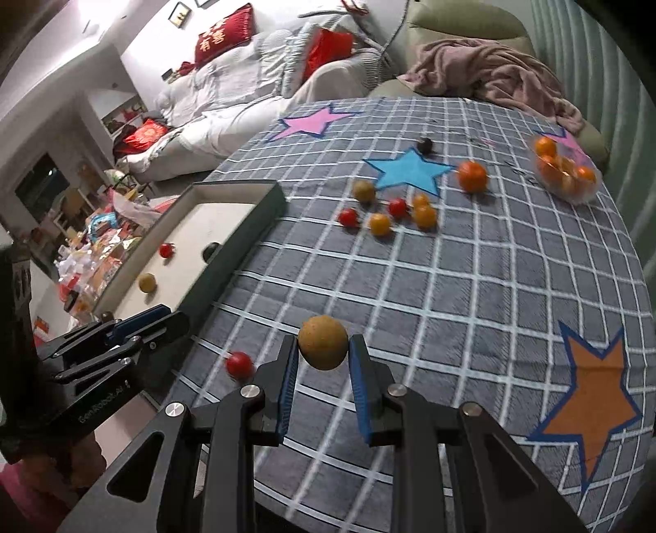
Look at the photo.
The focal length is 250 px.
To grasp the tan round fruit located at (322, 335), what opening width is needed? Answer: I'd put it at 2.3 centimetres.
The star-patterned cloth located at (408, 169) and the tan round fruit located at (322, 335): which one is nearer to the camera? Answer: I'd say the tan round fruit.
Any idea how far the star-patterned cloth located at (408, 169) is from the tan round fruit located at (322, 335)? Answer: Somewhere around 27.5 centimetres.
